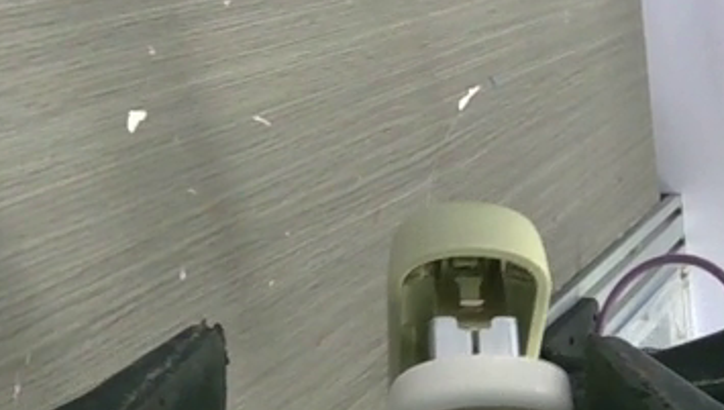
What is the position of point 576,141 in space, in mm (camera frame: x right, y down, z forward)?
(155, -45, 627)

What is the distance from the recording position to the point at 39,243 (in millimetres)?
303

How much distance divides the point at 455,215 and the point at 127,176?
20.1 cm

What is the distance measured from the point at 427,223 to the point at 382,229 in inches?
11.52

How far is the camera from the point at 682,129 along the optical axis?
751mm

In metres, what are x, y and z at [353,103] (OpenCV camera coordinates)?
(-0.003, -0.049, 0.432)

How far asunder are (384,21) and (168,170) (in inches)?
6.23

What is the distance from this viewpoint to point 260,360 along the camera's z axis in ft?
1.26

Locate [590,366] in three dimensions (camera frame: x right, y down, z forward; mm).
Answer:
(36, 25, 136)

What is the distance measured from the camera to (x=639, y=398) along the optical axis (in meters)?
0.11

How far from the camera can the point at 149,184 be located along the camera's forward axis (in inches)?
13.30

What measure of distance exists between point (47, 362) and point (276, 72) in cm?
15.7

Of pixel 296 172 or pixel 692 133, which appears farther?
pixel 692 133

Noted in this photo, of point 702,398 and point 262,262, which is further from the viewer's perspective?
point 262,262

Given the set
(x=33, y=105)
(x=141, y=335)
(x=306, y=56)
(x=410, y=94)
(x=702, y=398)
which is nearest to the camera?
(x=702, y=398)

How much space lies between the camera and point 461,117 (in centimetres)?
50.7

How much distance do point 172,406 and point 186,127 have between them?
24.5 cm

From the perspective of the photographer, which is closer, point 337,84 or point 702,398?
point 702,398

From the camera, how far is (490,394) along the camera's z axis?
0.13 meters

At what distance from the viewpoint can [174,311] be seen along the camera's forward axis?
34.7 centimetres

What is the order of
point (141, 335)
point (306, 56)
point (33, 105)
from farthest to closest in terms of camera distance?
point (306, 56) → point (141, 335) → point (33, 105)

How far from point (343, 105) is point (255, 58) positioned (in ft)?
0.20

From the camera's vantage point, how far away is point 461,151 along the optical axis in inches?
19.98
